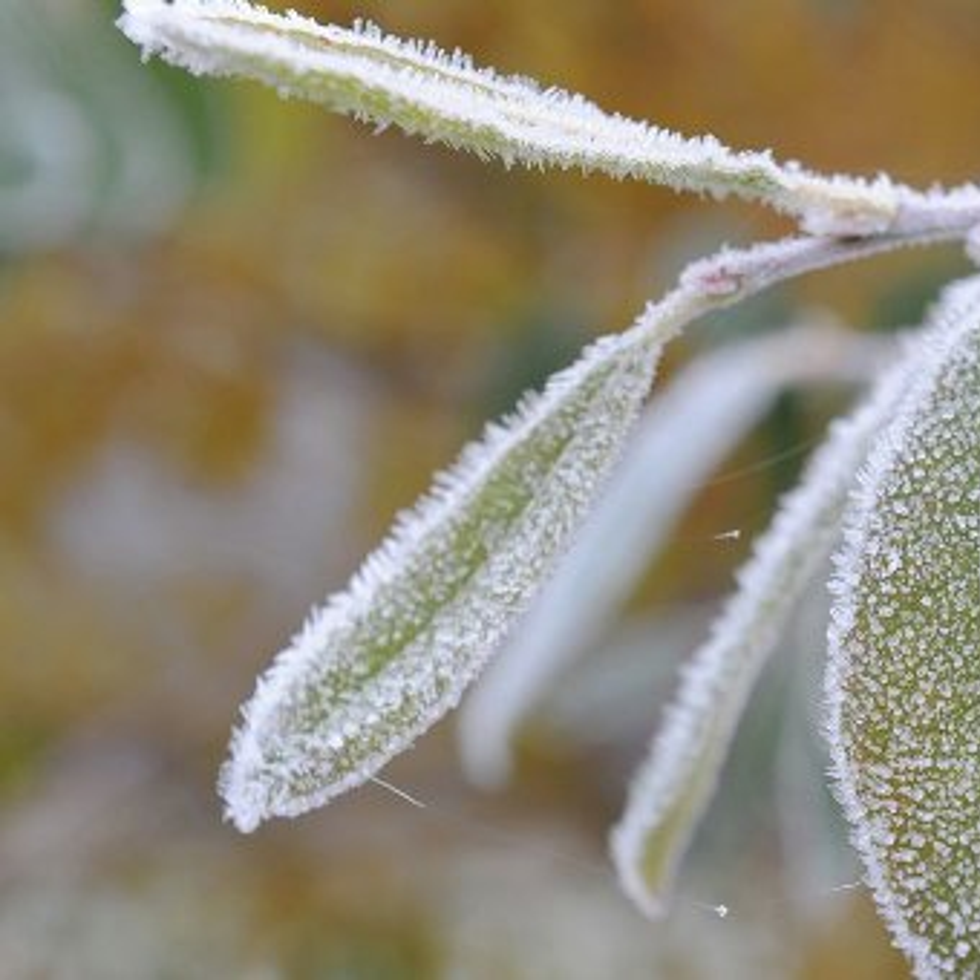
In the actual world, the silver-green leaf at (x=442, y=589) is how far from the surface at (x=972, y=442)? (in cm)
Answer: 3.8
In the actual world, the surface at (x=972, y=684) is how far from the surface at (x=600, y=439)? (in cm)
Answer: 3.3
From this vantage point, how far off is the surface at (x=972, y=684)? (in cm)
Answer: 21.0
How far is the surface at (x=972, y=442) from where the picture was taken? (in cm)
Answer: 21.6
